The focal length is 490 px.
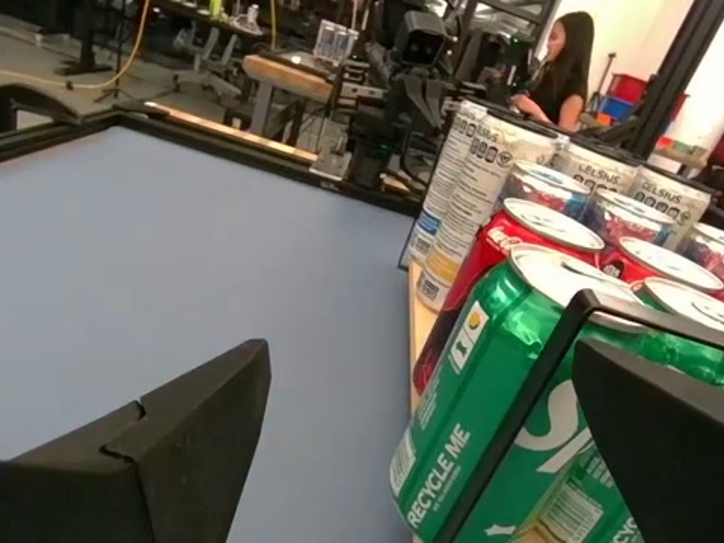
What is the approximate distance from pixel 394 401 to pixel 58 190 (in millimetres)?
375

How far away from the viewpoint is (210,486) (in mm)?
79

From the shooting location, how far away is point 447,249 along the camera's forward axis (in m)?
0.367

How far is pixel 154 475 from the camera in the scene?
6.3cm

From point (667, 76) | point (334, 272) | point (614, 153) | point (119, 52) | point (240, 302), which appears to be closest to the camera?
point (614, 153)

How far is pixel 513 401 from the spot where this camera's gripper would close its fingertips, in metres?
0.057

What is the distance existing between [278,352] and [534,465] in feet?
0.805

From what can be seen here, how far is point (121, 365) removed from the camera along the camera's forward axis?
0.308 m

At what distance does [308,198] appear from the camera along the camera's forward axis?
0.676 meters

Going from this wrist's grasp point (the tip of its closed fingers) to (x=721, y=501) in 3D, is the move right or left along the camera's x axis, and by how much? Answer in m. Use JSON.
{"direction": "right", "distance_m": 0.036}

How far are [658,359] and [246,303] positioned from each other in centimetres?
32.5

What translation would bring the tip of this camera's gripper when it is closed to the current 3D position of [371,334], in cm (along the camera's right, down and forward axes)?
(-0.4, 3.6, 32.5)

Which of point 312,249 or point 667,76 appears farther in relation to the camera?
point 667,76

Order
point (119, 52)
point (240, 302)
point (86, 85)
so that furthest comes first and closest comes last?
point (119, 52) > point (86, 85) > point (240, 302)

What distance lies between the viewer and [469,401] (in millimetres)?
166

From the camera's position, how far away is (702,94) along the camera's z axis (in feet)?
11.289

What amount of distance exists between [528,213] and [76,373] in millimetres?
274

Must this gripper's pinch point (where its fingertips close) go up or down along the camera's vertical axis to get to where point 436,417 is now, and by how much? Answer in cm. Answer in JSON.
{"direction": "down", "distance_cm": 3.4}

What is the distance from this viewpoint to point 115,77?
3.473 meters

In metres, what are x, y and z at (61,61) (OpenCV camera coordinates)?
(-2.198, -1.539, 3.614)

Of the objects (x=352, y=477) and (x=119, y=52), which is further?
(x=119, y=52)

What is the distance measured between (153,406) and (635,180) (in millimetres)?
366

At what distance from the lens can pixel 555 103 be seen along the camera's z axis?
2325 mm

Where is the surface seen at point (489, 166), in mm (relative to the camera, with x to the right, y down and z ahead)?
(88, -72, 333)

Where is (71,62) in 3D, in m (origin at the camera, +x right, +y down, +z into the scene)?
(-2.152, -1.550, 3.665)

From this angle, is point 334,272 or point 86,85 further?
point 86,85

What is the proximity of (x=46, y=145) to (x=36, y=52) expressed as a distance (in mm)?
3928
